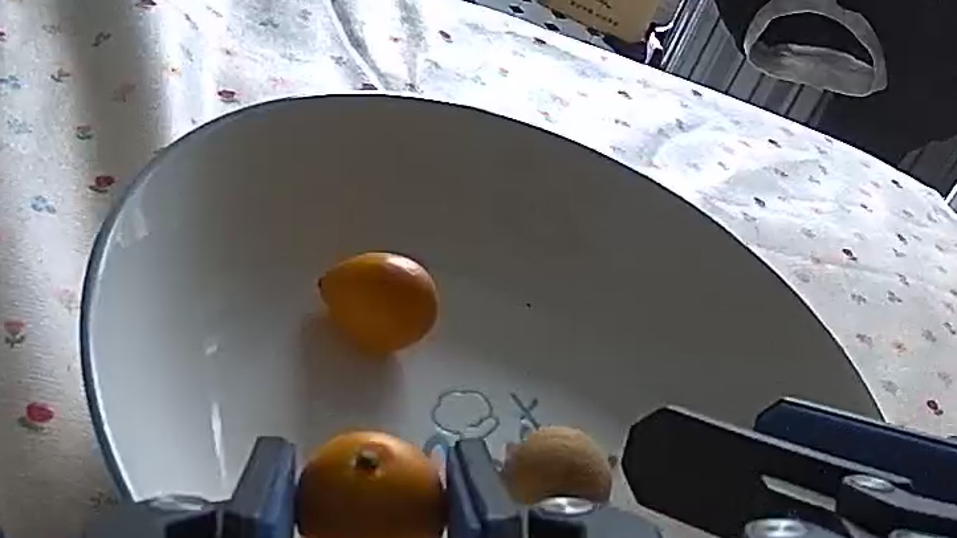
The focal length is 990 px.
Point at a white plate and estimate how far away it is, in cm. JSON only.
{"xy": [595, 297], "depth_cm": 27.9}
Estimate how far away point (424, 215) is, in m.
0.273
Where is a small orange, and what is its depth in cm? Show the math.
Location: (382, 297)
Endpoints: (334, 324), (430, 276)
Span in pixels = √((430 − 334)² + (324 − 276)²) = 107 px
Real span ≈ 2.6 cm
Depth = focal length × real span / span in pixels = 990 × 2.6 / 107 = 24.1 cm
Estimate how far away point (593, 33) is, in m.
2.344
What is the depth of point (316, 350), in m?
0.237
